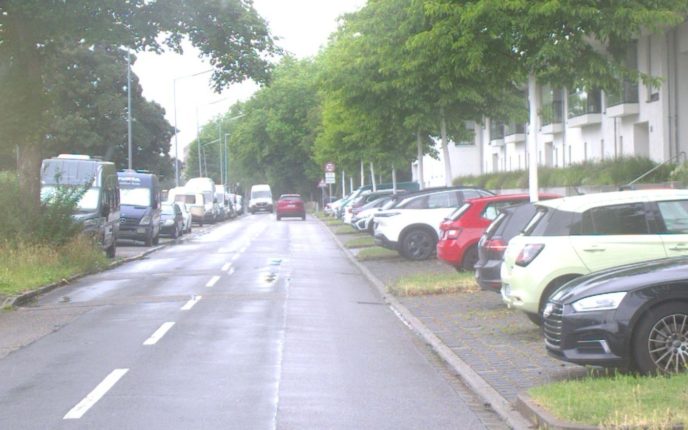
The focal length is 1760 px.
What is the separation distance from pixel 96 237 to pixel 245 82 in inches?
204

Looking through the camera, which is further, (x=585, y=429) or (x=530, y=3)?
(x=530, y=3)

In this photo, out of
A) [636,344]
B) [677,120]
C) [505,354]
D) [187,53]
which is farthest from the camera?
[677,120]

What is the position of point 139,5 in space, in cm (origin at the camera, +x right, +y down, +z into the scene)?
(-422, -429, 3620)

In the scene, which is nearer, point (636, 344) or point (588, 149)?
point (636, 344)

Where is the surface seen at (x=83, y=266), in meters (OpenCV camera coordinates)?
(-5.59, 1.10, 37.61)

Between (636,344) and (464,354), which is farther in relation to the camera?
(464,354)

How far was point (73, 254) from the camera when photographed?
3796cm

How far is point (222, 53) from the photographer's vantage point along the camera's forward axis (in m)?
40.8

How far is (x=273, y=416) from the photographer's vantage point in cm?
1230

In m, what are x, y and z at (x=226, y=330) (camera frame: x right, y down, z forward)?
(-1.37, 1.35, 20.55)

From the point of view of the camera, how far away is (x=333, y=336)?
65.1ft

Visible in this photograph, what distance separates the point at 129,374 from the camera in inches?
612

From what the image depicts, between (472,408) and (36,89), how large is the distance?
83.8 ft

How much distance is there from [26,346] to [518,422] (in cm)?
844

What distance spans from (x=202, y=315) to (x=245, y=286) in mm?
7485

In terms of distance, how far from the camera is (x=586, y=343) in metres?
13.8

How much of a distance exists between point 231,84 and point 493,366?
83.9 ft

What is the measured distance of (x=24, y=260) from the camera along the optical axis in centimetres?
3701

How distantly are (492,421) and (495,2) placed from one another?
49.2 feet

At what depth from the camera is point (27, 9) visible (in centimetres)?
3790

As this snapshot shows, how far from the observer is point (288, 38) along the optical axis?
3816 cm

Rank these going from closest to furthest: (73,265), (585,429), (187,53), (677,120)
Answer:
(585,429) < (73,265) < (187,53) < (677,120)
